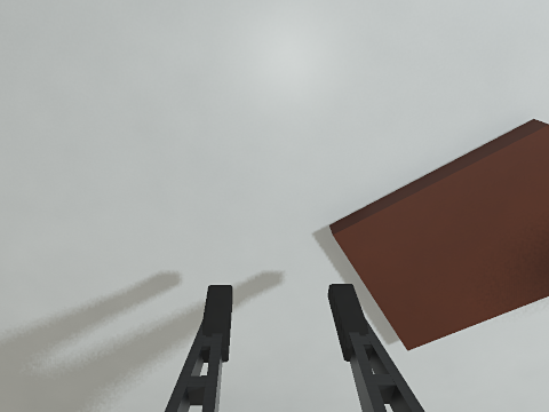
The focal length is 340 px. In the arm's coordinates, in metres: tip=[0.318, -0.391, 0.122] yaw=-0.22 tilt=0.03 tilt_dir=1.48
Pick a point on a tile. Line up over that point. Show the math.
Tile: at (468, 238)
Spot straight below the gripper: (276, 251)
Offset right in the picture: about 0.081 m
Offset up in the picture: about 0.012 m
Picture right, in the arm's axes = (cos(yaw), sin(yaw)) = (cos(-0.22), sin(-0.22)) = (0.976, -0.218)
Picture up, in the arm's axes = (-sin(yaw), cos(yaw)) = (0.218, 0.976)
Move = offset right * picture right + offset up * picture up = 0.081 * (0.976, -0.218) + 0.012 * (0.218, 0.976) = (0.082, -0.006) m
Goal = tip + move = (0.318, -0.391) + (0.082, -0.006) = (0.400, -0.397) m
Length of the move = sqrt(0.082^2 + (-0.006)^2) = 0.082 m
Lined up before moving (within 0.02 m)? 0.082 >= 0.02, so no
